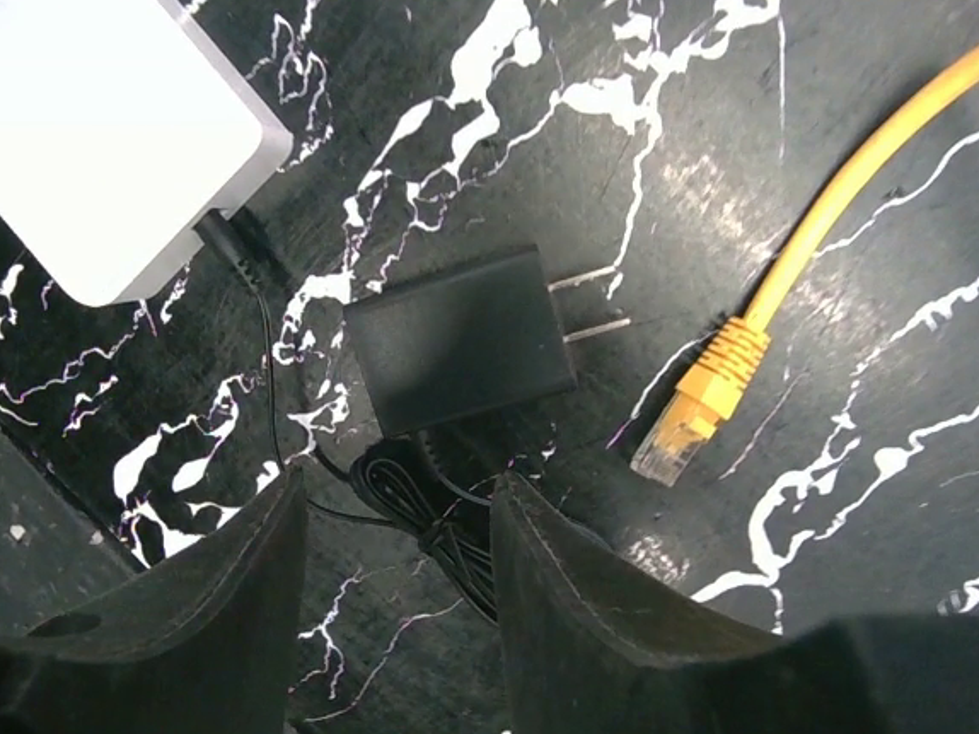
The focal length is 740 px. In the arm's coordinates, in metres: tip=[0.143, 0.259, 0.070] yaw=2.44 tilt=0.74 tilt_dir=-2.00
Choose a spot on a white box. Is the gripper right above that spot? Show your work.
White box: at (96, 118)
Spot straight below the gripper: (405, 441)
Gap right in the picture ≈ -0.078 m
Gap up in the picture ≈ 0.078 m
Picture right, in the arm's axes = (cos(yaw), sin(yaw)) = (cos(2.44), sin(2.44)) = (-0.764, 0.645)
Picture up, in the arm's axes = (-sin(yaw), cos(yaw)) = (-0.645, -0.764)
Move = gap right × picture right + gap up × picture up = -0.078 × (-0.764, 0.645) + 0.078 × (-0.645, -0.764) = (0.009, -0.110) m
Goal = tip + move = (0.143, 0.259) + (0.009, -0.110) = (0.152, 0.149) m
Length of the move = √(0.009² + (-0.110)²) = 0.110 m
Lined up (within 0.02 m)? 0.110 ≥ 0.02, so no
